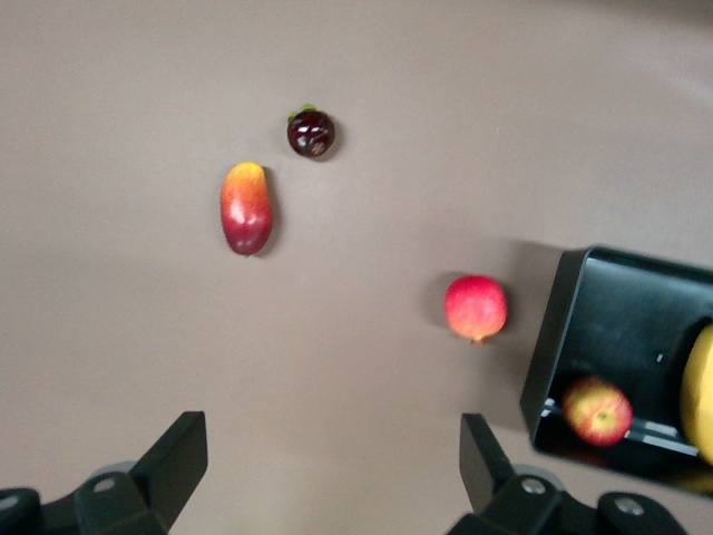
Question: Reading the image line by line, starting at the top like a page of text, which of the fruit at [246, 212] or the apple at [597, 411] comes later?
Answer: the apple

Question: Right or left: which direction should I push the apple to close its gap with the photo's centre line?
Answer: left

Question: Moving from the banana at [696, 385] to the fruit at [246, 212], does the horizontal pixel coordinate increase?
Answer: no

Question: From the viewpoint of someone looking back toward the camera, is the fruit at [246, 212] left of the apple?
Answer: no

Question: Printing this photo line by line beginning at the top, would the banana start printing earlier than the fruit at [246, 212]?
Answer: no

